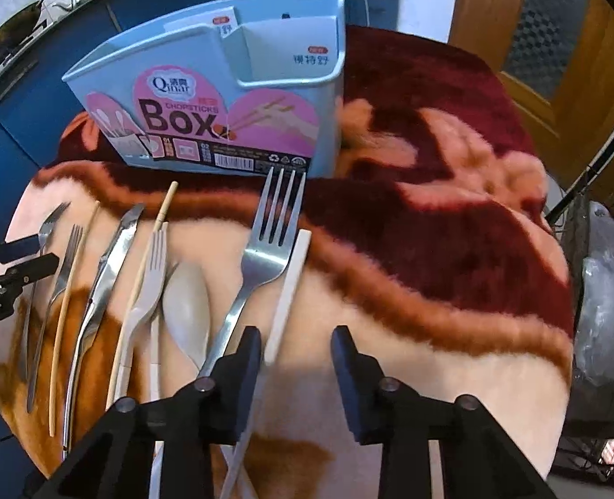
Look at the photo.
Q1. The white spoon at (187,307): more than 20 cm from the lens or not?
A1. No

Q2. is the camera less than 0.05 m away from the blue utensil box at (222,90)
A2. No

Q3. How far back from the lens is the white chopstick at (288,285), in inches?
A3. Around 5.3 in

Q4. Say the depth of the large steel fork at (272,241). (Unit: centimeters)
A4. Around 14.5 cm

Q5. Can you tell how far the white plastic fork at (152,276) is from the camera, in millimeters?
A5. Around 135 mm

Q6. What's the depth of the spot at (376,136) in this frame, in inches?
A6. Around 7.3 in

